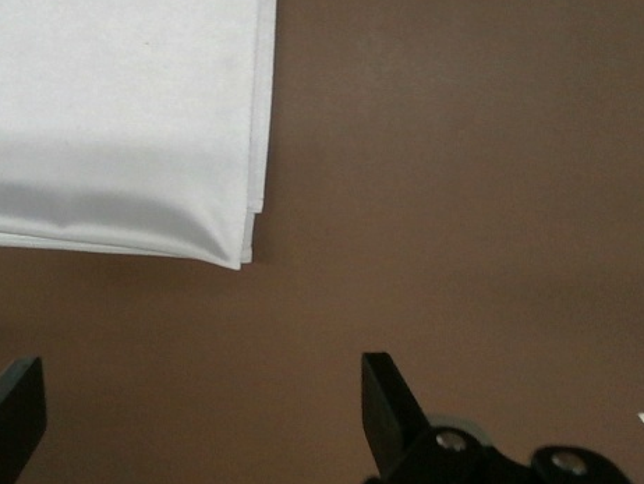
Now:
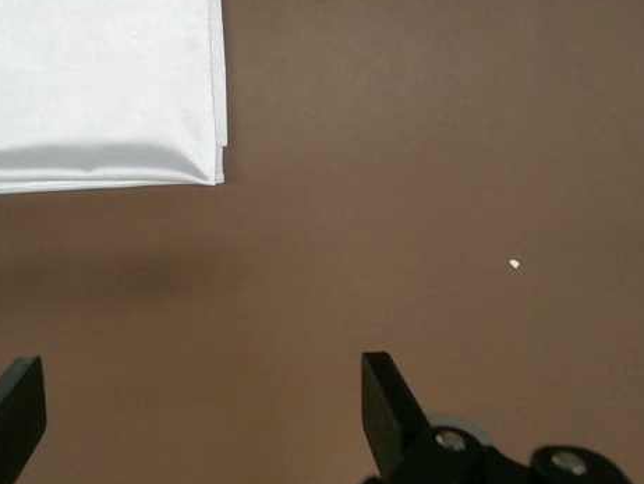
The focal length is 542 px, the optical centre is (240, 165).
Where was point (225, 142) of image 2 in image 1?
[259, 208]
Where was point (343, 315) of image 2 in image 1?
hidden
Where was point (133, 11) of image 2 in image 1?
[149, 7]
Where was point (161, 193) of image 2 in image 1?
[161, 266]
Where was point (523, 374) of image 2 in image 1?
out of view
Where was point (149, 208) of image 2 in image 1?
[143, 286]
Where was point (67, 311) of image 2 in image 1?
hidden
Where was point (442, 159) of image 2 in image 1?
[565, 266]
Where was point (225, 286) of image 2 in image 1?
[236, 405]
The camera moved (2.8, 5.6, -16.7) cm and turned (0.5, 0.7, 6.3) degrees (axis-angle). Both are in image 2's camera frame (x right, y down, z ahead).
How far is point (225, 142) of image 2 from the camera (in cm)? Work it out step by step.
Same point in image 1: (259, 208)
Lens distortion: small
With the camera's turn undone = (259, 208) rotated by (-0.5, -0.7, -6.3) degrees = (257, 211)
Shift in y = 211 − 142 = 69 px
Pixels from centre = 211 − 165 = 46 px
Depth = (focal length × move down − pixels from centre × move ahead) / shift = (542 × 5.6 − 46 × (-16.7)) / 69 = (3035.2 − (-768.2)) / 69 = 3803.4 / 69 = 55.1 cm
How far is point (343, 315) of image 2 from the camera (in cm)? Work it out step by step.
Same point in image 1: hidden, so can't triangulate
Depth by eye ≈ 57.1 cm
